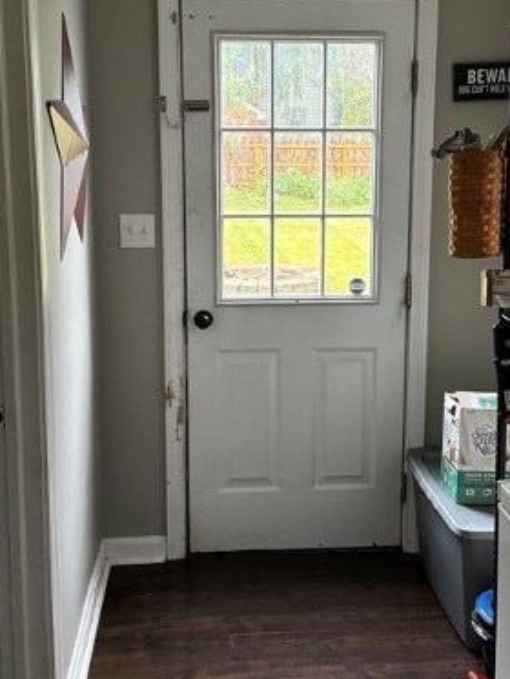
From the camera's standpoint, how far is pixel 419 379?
3.20 meters

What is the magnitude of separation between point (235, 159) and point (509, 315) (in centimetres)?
146

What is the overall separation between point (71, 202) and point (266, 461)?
1260 mm

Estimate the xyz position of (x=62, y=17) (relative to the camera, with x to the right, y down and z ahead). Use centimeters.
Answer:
(-51, -87, 234)

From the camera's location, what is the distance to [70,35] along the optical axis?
247 cm

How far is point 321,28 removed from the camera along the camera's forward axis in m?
2.90

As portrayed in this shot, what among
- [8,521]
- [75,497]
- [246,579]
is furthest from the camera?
[246,579]

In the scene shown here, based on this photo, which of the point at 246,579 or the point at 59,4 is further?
the point at 246,579

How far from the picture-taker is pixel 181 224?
3.04 metres

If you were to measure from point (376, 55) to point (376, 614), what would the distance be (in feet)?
6.13

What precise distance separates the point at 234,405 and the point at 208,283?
46cm

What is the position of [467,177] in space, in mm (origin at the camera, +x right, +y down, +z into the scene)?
(496, -380, 2018)

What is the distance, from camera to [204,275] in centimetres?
309

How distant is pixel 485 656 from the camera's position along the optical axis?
2.44 m

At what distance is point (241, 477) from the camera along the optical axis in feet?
10.7

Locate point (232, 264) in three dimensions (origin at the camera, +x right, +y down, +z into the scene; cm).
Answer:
(-8, -27, 309)

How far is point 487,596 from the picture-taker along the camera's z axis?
2541mm

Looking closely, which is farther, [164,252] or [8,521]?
[164,252]

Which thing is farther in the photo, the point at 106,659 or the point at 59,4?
the point at 106,659

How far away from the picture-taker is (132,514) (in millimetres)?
3276

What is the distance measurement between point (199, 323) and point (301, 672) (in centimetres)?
118

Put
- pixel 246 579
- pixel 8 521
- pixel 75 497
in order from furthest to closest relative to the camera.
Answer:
1. pixel 246 579
2. pixel 75 497
3. pixel 8 521

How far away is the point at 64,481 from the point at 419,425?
4.58ft
